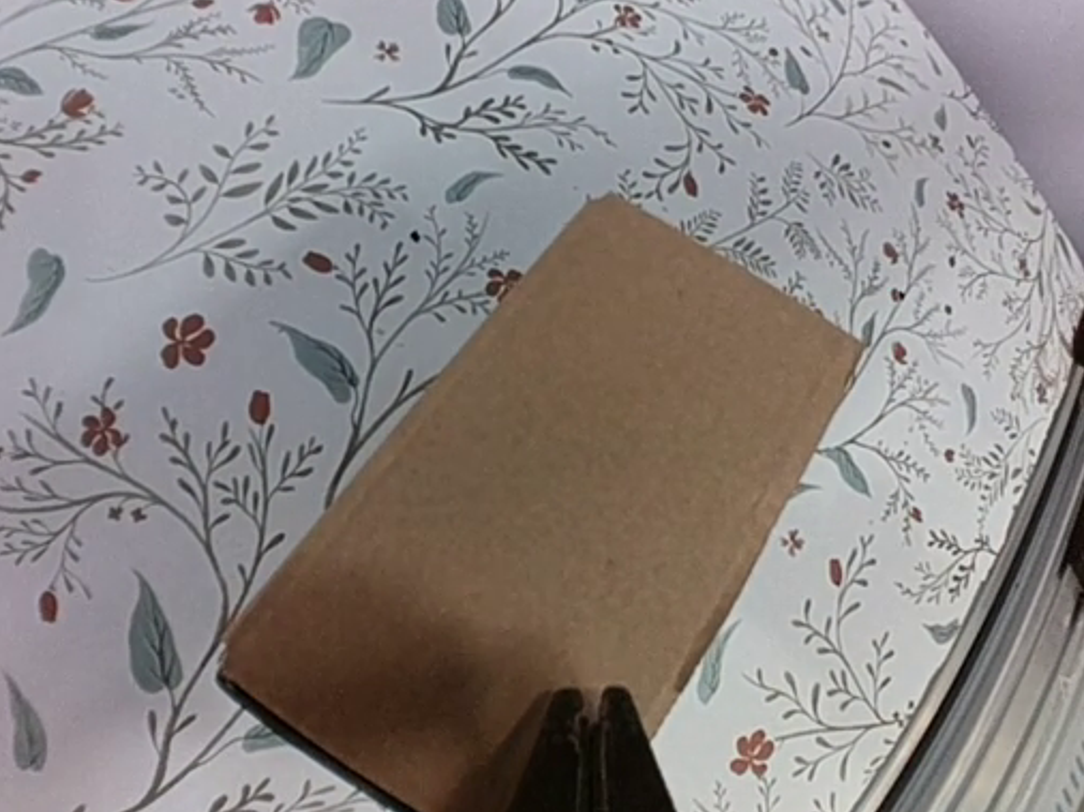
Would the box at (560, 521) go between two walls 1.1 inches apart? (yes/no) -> no
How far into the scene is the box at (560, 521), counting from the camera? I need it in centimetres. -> I'd estimate 10.8 centimetres.
